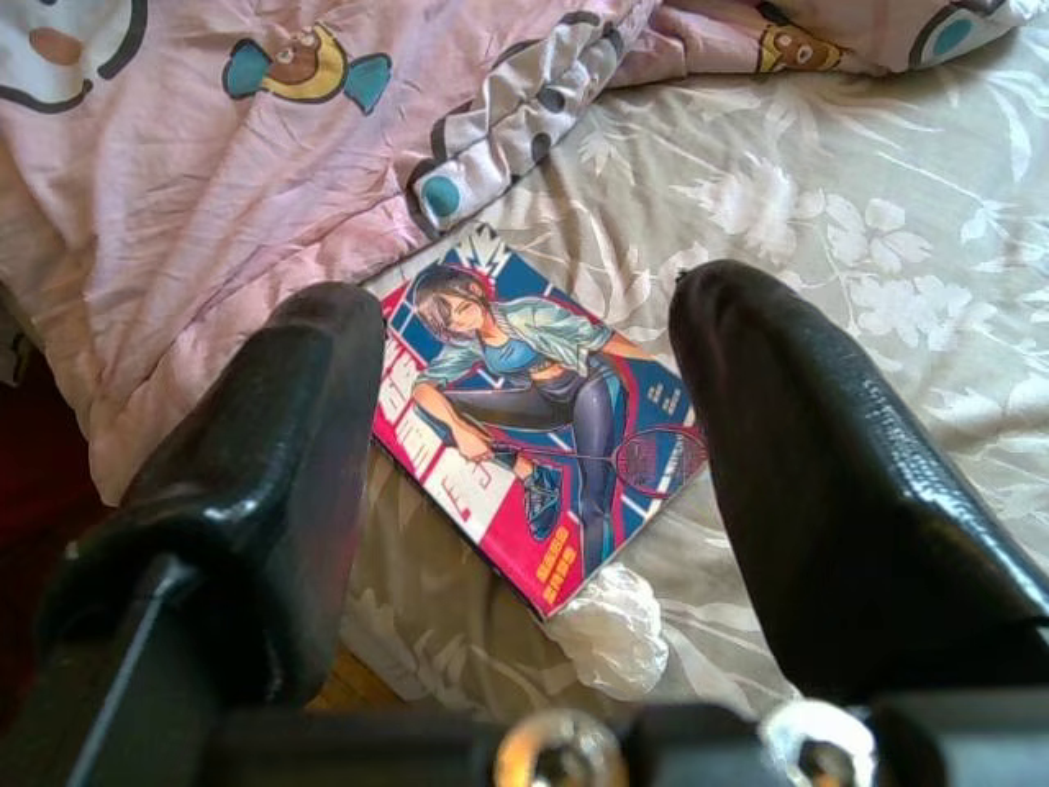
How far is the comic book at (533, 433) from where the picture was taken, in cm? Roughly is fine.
Looks like 37 centimetres.
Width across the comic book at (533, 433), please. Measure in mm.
roughly 150 millimetres
